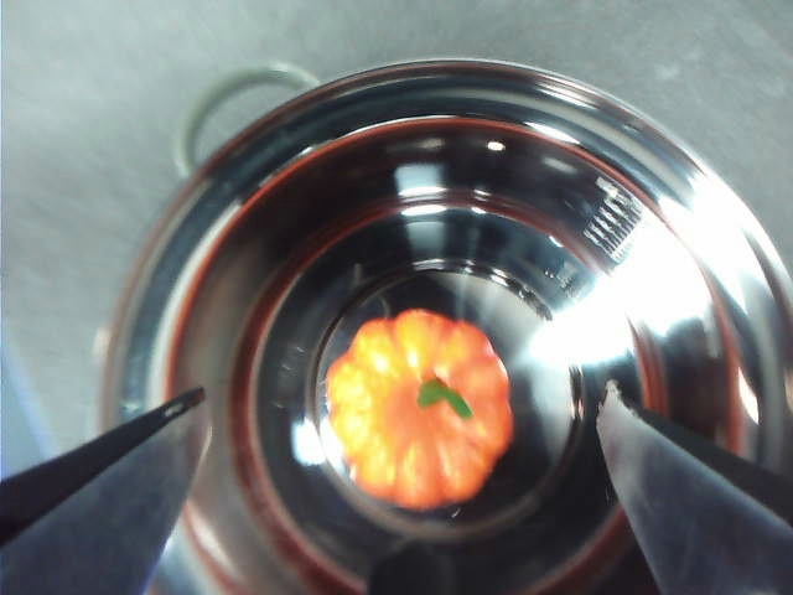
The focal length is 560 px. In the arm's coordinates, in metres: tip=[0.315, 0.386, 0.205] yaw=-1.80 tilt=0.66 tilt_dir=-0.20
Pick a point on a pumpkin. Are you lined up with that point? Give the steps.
Pumpkin: at (419, 408)
Spot straight below the gripper: (408, 427)
Error right in the picture ~ 0.004 m
Error up in the picture ~ 0.007 m
Picture right, in the arm's axes = (cos(yaw), sin(yaw)) = (cos(-1.80), sin(-1.80)) = (-0.227, -0.974)
Picture up, in the arm's axes = (-sin(yaw), cos(yaw)) = (0.974, -0.227)
Move = error right * picture right + error up * picture up = 0.004 * (-0.227, -0.974) + 0.007 * (0.974, -0.227) = (0.006, -0.005) m
New position = tip + move = (0.315, 0.386) + (0.006, -0.005) = (0.321, 0.381) m
Distance to move = sqrt(0.006**2 + (-0.005)**2) = 0.008 m
Lined up (within 0.02 m)? 0.008 < 0.02, so yes
